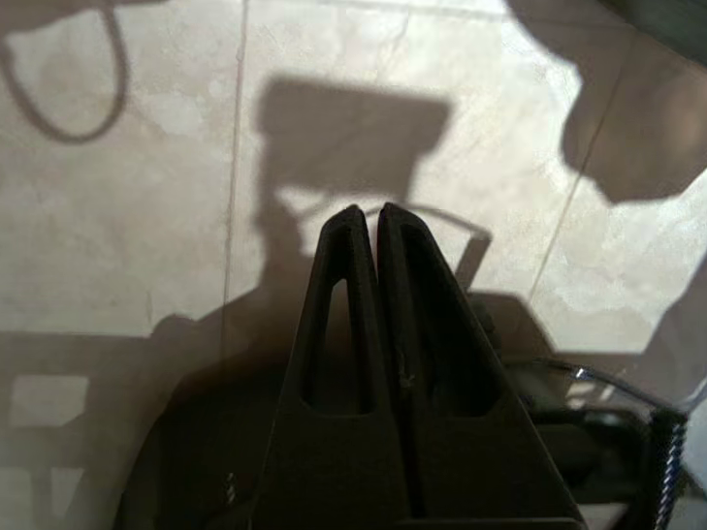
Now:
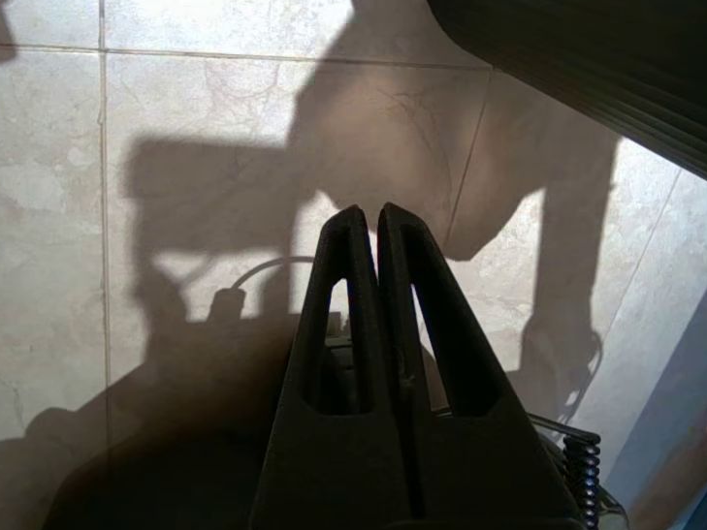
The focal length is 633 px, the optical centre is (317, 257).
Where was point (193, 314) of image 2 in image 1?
[307, 247]
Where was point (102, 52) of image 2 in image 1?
out of view
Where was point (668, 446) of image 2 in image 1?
out of view
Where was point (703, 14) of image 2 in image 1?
out of view
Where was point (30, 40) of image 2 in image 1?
out of view
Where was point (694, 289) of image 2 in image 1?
out of view
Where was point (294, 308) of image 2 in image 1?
hidden
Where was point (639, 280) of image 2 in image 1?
out of view
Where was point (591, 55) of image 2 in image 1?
out of view
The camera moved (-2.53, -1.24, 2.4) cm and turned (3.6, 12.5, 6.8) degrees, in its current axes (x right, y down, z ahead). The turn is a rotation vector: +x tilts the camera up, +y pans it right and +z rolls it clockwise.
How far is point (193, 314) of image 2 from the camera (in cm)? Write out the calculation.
In image 1: (307, 247)
Lens distortion: small
Without the rotation = (307, 247) rotated by (-3.6, -12.5, -6.8) degrees = (168, 297)
Parallax in x = 168 - 193 = -25 px
Pixels from centre = 168 - 317 = -149 px
Depth = (focal length * move right - pixels from centre * move ahead) / parallax = (633 * (-2.53) - (-149) * 2.4) / (-25) = (-1601.49 - (-357.6)) / (-25) = -1243.89 / (-25) = 49.8 cm
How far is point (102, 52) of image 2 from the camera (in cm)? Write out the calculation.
In image 1: out of view, so can't triangulate
Estimated depth ~ 37.4 cm
